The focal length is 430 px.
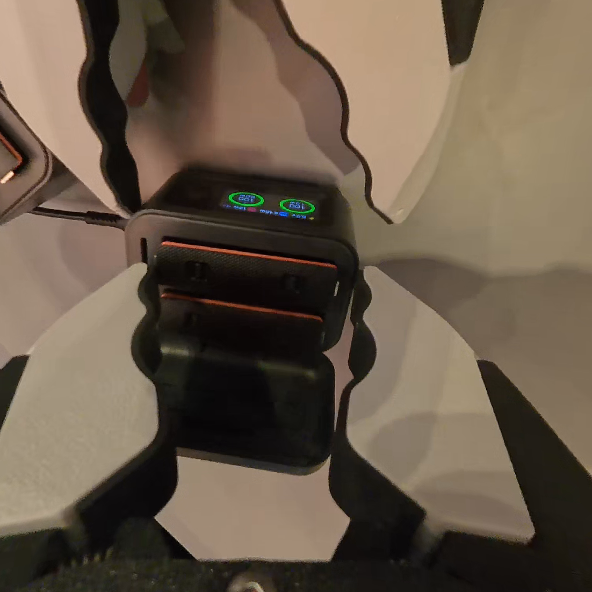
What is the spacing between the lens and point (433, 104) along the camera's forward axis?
0.309 feet

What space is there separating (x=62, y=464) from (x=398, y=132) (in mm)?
94

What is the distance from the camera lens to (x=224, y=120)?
16.7 centimetres

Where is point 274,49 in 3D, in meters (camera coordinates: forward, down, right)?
(0.155, -0.088, -0.009)

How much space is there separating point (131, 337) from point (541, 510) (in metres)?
0.079

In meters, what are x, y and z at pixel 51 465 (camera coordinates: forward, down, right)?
(0.064, 0.026, -0.038)

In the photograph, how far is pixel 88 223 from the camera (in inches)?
7.37

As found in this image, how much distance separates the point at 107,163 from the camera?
11.9 cm

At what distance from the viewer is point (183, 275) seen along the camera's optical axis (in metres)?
0.137

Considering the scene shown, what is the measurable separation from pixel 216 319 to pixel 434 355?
7.5cm

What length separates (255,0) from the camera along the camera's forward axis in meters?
0.148

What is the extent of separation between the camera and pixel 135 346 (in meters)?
0.089

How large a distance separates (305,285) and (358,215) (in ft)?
0.194

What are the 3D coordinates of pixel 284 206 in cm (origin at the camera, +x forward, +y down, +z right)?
(14.7, -3.0, -0.5)

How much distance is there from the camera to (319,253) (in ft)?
0.443

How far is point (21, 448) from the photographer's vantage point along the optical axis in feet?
0.216
